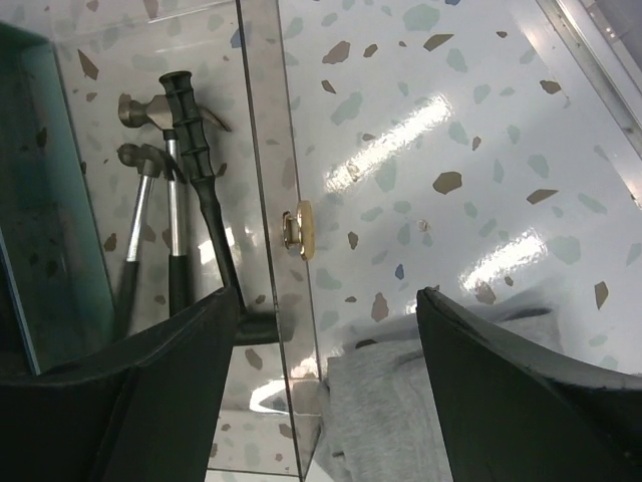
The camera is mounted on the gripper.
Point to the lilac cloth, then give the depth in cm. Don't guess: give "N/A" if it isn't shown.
N/A
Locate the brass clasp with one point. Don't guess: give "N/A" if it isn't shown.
(299, 230)
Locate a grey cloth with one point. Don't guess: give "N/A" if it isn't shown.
(377, 414)
